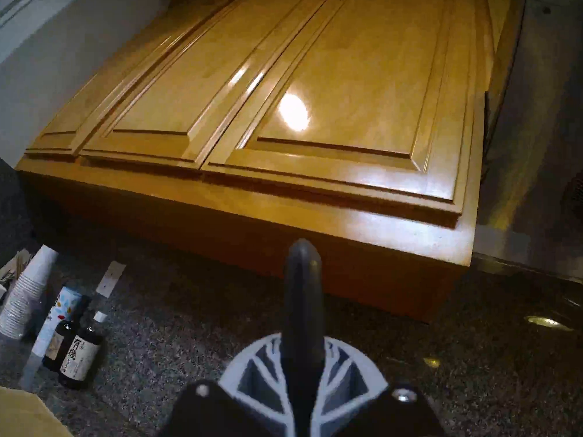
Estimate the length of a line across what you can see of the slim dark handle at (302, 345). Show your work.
Real span ≈ 1.6 cm
Edge pixels: (280, 346), (323, 345)
Span in the image = √((323 − 280)² + (346 − 345)²) = 43 px
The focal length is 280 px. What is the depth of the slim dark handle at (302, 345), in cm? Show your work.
Distance = focal length × real span ÷ span in the image = 280 × 1.6 ÷ 43 = 10.4 cm
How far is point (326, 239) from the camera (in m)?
0.391
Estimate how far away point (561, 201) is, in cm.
41.0
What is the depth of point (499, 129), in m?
0.363
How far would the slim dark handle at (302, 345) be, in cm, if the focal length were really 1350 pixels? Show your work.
Distance = focal length × real span ÷ span in the image = 1350 × 1.6 ÷ 43 = 50.2 cm
